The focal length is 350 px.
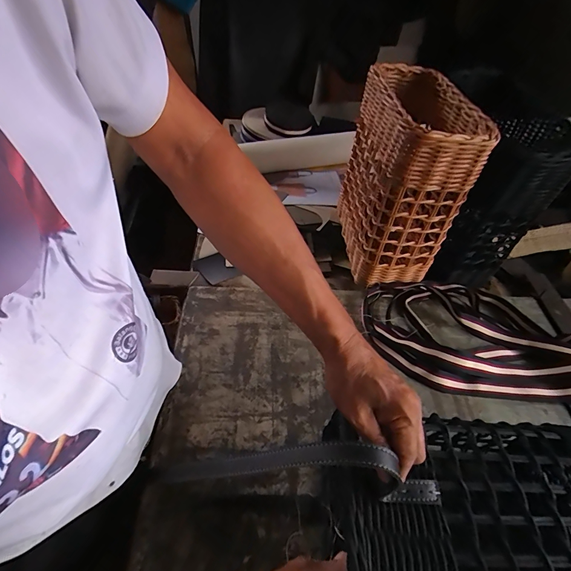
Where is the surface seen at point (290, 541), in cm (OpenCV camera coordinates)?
(0.6, 28.3, 38.7)

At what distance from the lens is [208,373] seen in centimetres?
51.2

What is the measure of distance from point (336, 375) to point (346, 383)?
0.011 meters

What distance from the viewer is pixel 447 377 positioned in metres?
0.531

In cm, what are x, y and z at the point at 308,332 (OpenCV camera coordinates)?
(2.2, 4.5, 33.4)

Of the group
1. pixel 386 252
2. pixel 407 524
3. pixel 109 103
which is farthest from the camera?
pixel 386 252

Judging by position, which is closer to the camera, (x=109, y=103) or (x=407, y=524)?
(x=109, y=103)

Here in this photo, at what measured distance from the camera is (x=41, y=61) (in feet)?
0.635

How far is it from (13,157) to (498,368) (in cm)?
64.8

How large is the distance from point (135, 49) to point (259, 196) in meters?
0.135

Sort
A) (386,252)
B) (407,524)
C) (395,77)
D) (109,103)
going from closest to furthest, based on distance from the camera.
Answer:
1. (109,103)
2. (407,524)
3. (386,252)
4. (395,77)

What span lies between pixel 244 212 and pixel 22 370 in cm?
19.5

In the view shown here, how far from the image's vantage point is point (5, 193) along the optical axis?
18.1 cm

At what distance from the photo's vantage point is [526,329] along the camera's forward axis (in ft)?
2.029

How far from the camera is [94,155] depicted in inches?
9.31

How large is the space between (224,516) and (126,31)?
1.525 feet

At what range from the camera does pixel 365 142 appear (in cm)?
61.1

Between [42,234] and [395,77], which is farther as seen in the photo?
[395,77]

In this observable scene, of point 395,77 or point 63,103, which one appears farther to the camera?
point 395,77

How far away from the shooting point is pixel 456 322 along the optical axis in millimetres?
628

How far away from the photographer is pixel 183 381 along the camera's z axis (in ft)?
1.642

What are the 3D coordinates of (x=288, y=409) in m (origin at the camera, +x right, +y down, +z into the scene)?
(0.004, 0.172, 0.486)

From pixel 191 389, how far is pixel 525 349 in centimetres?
55.2
